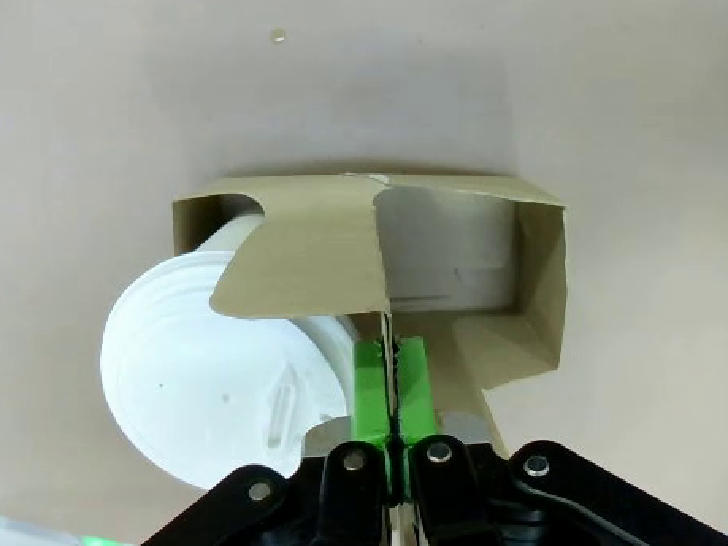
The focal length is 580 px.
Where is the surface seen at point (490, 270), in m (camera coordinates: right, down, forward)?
(0.076, -0.001, 0.341)

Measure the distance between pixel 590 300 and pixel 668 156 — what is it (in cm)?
10.5

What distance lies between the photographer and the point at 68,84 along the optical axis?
0.306 meters

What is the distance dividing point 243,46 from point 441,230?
15.7cm

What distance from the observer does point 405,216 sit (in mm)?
332

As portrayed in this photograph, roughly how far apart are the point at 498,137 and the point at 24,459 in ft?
1.350

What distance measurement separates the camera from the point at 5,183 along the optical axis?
32.1cm

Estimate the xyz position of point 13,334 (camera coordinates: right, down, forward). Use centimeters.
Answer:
(-24.3, 4.6, 34.8)

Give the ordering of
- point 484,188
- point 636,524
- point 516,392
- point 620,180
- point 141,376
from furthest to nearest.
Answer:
point 516,392
point 620,180
point 484,188
point 141,376
point 636,524

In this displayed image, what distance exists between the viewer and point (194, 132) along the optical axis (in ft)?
1.038

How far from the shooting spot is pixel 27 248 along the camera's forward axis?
0.333 meters

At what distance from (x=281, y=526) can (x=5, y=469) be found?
1.326 ft

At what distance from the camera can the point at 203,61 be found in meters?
0.305

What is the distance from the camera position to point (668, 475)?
0.389 metres

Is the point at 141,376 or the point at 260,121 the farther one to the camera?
the point at 260,121

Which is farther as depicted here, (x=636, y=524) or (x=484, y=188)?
(x=484, y=188)

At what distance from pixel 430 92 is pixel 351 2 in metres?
0.069

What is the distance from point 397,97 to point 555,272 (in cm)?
13.1

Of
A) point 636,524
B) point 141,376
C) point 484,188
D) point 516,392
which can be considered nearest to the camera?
point 636,524

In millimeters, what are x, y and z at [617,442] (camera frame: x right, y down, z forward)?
(183, 124, 378)

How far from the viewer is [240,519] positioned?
9.6 centimetres

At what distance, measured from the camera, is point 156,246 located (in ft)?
1.095

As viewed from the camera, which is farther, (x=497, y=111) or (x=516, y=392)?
(x=516, y=392)
